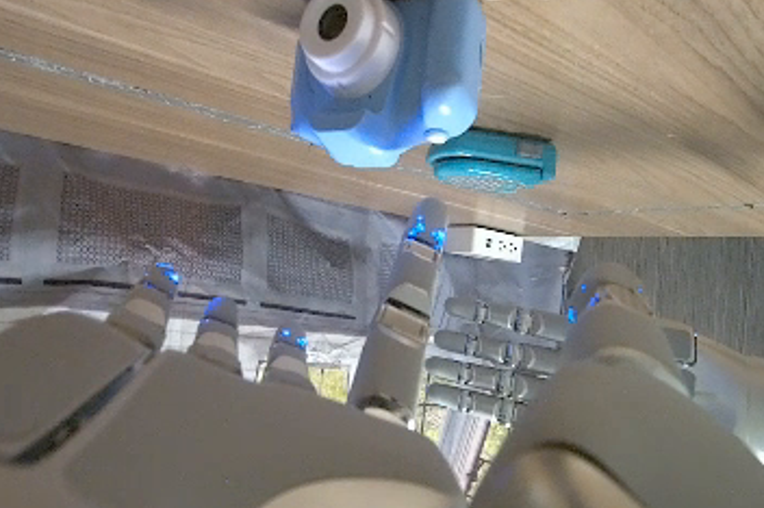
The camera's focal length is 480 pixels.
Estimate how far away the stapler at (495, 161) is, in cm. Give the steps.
Real span ≈ 8.7 cm
Edges: (431, 152), (553, 170)
Span in pixels = √((553 - 431)² + (170 - 152)²) = 123 px
Distance = focal length × real span / span in pixels = 480 × 8.7 / 123 = 34.0 cm
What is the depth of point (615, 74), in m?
0.237
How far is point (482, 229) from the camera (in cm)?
84.3
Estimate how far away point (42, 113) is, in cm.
43.1
